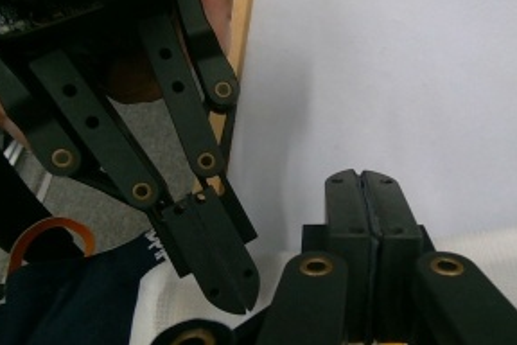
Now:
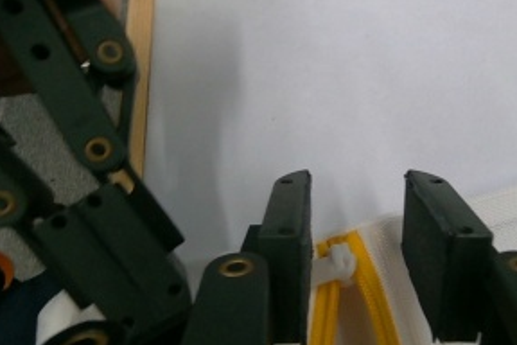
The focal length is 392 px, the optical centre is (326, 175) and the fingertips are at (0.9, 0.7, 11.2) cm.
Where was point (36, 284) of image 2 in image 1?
[115, 254]
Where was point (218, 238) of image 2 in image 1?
[276, 237]
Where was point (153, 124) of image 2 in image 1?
[236, 139]
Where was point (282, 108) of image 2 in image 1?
[344, 139]
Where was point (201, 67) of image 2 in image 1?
[280, 96]
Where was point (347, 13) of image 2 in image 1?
[409, 63]
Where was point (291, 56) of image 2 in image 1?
[356, 96]
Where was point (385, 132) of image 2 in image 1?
[429, 170]
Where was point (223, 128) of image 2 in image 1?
[292, 149]
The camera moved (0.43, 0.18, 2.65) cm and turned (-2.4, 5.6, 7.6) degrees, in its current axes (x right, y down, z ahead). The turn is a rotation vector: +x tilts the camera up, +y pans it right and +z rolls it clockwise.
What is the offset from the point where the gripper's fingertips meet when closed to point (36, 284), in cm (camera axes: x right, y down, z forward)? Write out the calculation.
In image 1: (115, 254)
Lens distortion: small
With the camera's turn undone = (115, 254) rotated by (2.4, -5.6, -7.6) degrees = (77, 272)
Parallax in x = 77 - 36 = 41 px
Pixels from centre = 77 - 326 = -249 px
Depth = (focal length * move right - pixels from centre * move ahead) / parallax = (392 * 0.43 - (-249) * 2.65) / 41 = (168.56 - (-659.85)) / 41 = 828.41 / 41 = 20.2 cm
Right of the camera ≈ -15.1 cm
Down from the camera ≈ 5.7 cm
From the fingertips = (right, down, depth) - fingertips = (-15.1, 5.7, 20.2) - (0.9, 0.7, 11.2) = (-16.0, 5.0, 9.0) cm
If I closed now, would that point be between the fingertips? no
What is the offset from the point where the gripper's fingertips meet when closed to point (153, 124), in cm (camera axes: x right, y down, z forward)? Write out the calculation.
In image 1: (236, 139)
Lens distortion: small
With the camera's turn undone = (236, 139) rotated by (2.4, -5.6, -7.6) degrees = (189, 136)
Parallax in x = 189 - 153 = 36 px
Pixels from centre = 189 - 326 = -137 px
Depth = (focal length * move right - pixels from centre * move ahead) / parallax = (392 * 0.43 - (-137) * 2.65) / 36 = (168.56 - (-363.05)) / 36 = 531.61 / 36 = 14.8 cm
Right of the camera = (x - centre x) * depth / focal length = (153 - 326) * 14.8 / 392 = -6.5 cm
Down from the camera = (y - centre y) * depth / focal length = (124 - 175) * 14.8 / 392 = -1.9 cm
From the fingertips = (right, down, depth) - fingertips = (-6.5, -1.9, 14.8) - (0.9, 0.7, 11.2) = (-7.4, -2.6, 3.6) cm
If I closed now, would that point be between the fingertips? no
